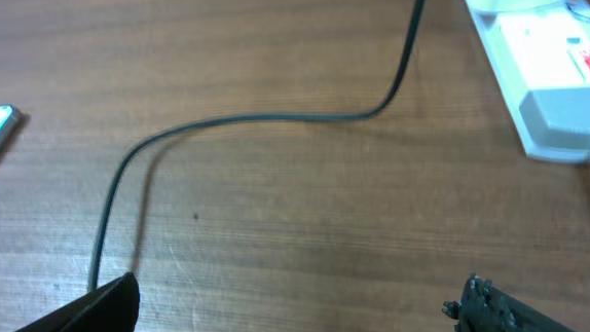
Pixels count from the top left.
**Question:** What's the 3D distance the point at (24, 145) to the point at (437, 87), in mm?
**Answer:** Just about 297 mm.

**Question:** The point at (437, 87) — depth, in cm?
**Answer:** Roughly 22.1 cm.

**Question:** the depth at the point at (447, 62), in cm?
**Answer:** About 23.5 cm from the camera.

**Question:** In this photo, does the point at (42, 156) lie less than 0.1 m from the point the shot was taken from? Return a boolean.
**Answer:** False

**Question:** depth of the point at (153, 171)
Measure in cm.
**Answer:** Close to 21.2 cm.

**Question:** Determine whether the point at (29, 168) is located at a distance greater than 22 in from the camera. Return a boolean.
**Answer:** False

